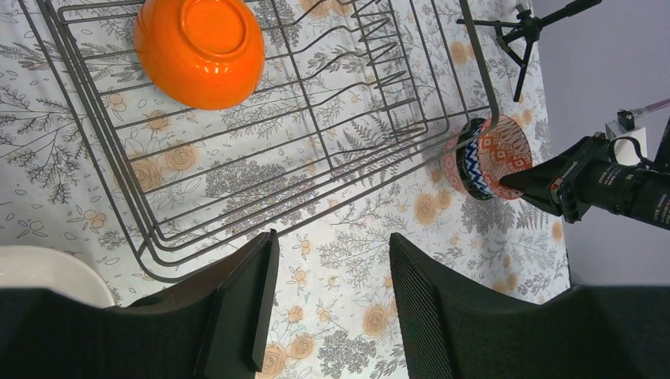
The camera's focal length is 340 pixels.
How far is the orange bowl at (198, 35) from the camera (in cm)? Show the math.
Physical size ≈ 10.6 cm
Edges: (137, 54), (263, 54)
Size in the image = 263 - 137 = 126 px
Distance = focal length × physical size / size in the image = 340 × 10.6 / 126 = 28.6 cm
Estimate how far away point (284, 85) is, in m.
0.389
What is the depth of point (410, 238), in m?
0.481
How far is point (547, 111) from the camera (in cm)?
73.6
